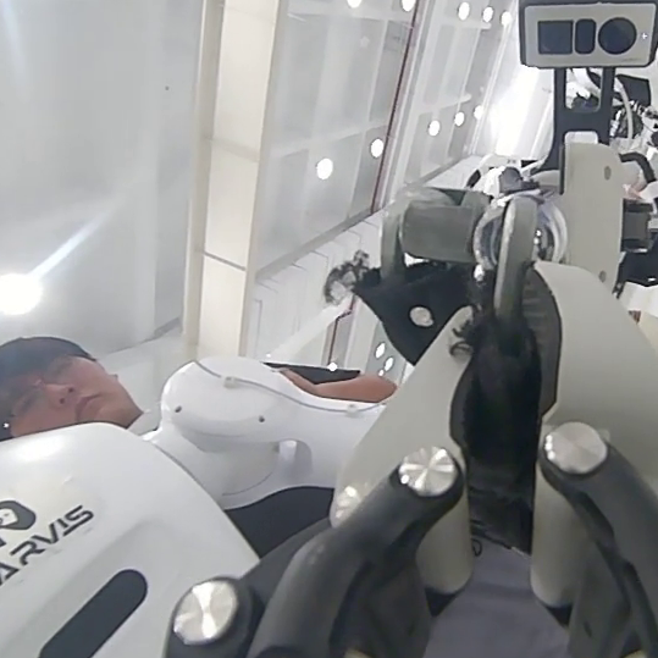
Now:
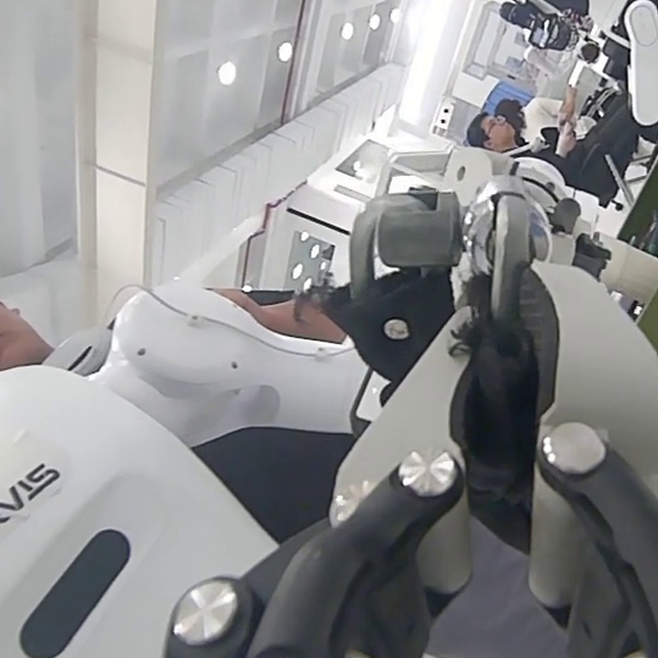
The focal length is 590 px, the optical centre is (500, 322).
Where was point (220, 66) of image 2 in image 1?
[318, 162]
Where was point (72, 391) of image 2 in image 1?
[120, 445]
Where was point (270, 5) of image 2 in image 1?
[365, 107]
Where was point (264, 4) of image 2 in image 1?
[360, 107]
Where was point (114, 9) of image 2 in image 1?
[227, 115]
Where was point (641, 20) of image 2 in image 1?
out of view
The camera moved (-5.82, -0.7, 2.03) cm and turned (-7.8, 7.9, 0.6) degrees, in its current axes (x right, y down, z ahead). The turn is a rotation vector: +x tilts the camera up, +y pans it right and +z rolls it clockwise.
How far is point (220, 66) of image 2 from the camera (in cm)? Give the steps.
In image 1: (318, 162)
Lens distortion: too large to triangulate
Estimated depth ≈ 490.1 cm
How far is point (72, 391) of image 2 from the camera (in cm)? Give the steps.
In image 1: (120, 445)
Lens distortion: too large to triangulate
Estimated depth ≈ 36.4 cm
